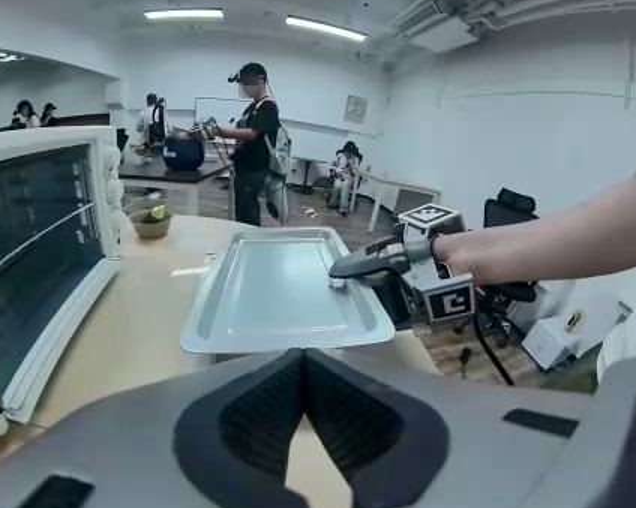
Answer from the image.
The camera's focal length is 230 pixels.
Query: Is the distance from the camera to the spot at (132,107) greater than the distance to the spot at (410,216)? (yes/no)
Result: Yes
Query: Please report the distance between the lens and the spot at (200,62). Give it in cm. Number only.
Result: 326
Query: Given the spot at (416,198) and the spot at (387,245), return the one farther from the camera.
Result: spot at (416,198)
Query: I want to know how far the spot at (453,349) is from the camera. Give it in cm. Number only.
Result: 136
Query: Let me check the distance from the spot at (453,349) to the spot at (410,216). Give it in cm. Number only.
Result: 149
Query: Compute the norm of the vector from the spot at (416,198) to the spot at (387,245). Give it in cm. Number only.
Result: 360
